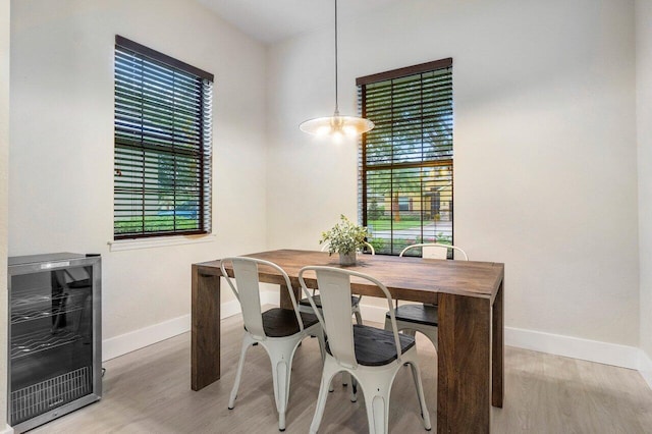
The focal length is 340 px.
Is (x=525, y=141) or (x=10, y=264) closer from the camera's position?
(x=10, y=264)

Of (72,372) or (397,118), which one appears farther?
(397,118)

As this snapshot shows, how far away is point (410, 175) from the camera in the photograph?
3.33 metres

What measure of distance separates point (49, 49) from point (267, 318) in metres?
2.32

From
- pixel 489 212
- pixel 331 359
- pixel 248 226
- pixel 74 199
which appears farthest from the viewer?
pixel 248 226

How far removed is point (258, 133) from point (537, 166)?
2919mm

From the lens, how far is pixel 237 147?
3824mm

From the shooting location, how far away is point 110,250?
2.66 meters

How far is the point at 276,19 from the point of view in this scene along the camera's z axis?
143 inches

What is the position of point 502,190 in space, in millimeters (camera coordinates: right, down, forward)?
(1499, -229, 2900)

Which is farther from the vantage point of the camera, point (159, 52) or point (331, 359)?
point (159, 52)

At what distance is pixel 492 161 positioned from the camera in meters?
2.94

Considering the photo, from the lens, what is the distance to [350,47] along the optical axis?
3635 mm

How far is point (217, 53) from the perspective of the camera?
3572 millimetres

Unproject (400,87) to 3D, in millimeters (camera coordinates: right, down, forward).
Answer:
(738, -1280, 3371)

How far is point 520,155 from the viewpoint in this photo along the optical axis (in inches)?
111

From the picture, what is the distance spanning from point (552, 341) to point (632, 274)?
752 millimetres

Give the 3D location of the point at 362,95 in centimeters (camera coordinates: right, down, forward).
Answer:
(38, -128, 359)

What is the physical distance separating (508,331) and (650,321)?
909 millimetres

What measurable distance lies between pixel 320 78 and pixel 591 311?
3.31m

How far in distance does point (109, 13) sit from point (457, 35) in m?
2.89

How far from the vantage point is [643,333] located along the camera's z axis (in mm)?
2398

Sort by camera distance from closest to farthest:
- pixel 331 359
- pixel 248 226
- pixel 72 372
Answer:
pixel 331 359 → pixel 72 372 → pixel 248 226
